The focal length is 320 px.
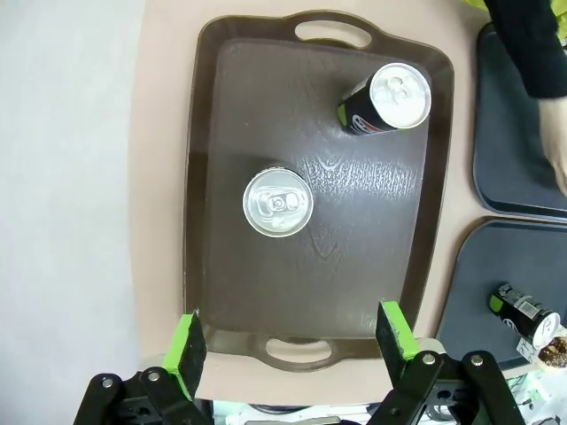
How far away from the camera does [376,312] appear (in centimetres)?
39.7

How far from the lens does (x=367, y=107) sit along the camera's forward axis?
232 millimetres

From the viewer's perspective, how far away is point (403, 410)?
7.7cm

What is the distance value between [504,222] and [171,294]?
0.454m

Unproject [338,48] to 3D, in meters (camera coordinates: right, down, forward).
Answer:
(0.055, -0.199, 0.312)

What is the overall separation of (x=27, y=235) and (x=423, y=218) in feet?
1.748

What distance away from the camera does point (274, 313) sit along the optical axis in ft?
1.276

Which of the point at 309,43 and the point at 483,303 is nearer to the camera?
the point at 309,43

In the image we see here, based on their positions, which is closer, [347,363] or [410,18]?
[410,18]

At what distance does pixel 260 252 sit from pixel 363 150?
0.165m

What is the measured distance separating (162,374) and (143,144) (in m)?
0.301

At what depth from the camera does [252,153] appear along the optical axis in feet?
1.107

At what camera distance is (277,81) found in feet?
1.046

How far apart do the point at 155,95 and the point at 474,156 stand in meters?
0.385

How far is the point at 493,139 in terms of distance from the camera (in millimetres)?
347

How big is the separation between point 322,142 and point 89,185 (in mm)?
282

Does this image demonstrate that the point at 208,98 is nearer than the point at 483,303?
Yes

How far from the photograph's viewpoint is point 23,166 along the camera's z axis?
0.321 metres

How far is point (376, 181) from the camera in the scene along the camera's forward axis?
1.156 ft

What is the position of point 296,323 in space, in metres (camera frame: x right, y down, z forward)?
(0.009, 0.121, 0.394)

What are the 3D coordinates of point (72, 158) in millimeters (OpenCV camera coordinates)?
(-268, -87, 325)
